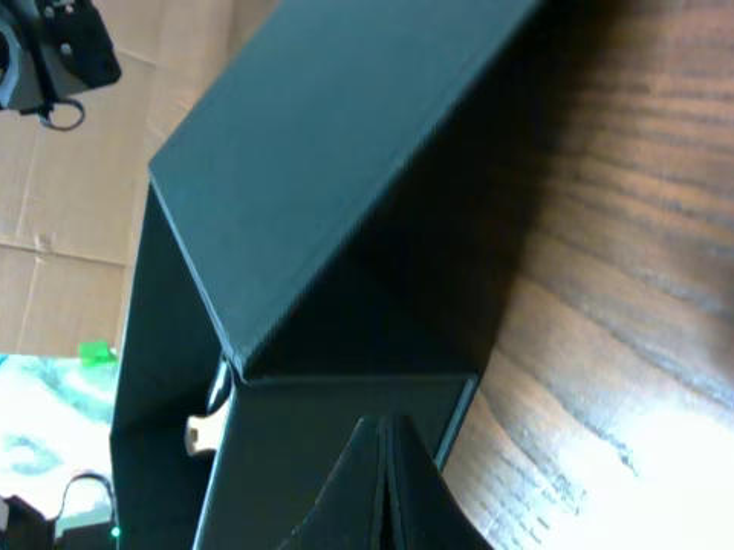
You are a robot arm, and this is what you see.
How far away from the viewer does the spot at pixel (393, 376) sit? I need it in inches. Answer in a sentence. The range from the camera to the spot at pixel (393, 376) is 5.7 in.
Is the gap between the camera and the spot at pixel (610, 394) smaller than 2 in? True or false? False
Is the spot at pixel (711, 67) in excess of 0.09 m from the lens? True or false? True
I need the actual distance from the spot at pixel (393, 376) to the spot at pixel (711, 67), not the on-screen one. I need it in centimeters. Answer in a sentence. As the crow flies, the spot at pixel (393, 376) to the spot at pixel (711, 67) is 11.0 cm.
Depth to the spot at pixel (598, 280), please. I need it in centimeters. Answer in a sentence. Along the camera's viewing axis, the spot at pixel (598, 280) is 13.0 cm out.
